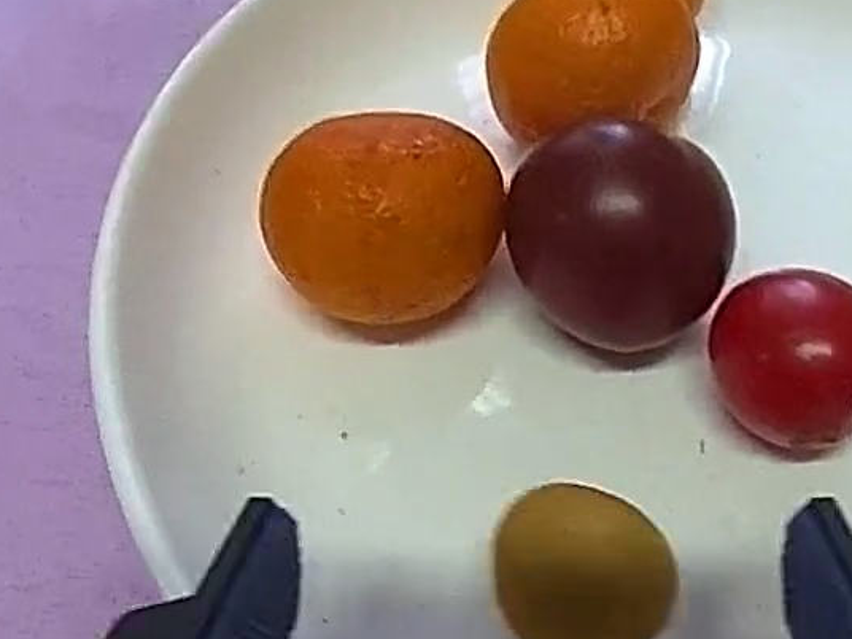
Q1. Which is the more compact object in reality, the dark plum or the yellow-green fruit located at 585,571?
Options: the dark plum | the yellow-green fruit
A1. the yellow-green fruit

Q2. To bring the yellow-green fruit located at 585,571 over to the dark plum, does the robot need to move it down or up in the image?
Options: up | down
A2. up

